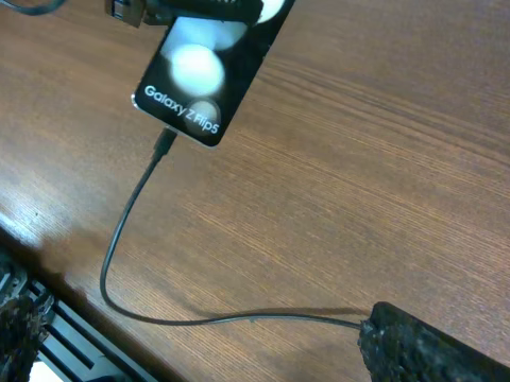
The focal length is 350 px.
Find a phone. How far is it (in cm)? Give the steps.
Position in the image: (206, 62)
Opposite edges: (167, 29), (254, 75)
Size in pixels = √((254 - 167)² + (75 - 29)²) = 98 px
True size ≈ 7.0 cm
Depth = focal length × true size / size in pixels = 350 × 7.0 / 98 = 25.0 cm
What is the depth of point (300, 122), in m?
0.380
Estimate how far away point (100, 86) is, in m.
0.487
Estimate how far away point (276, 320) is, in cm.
32.1
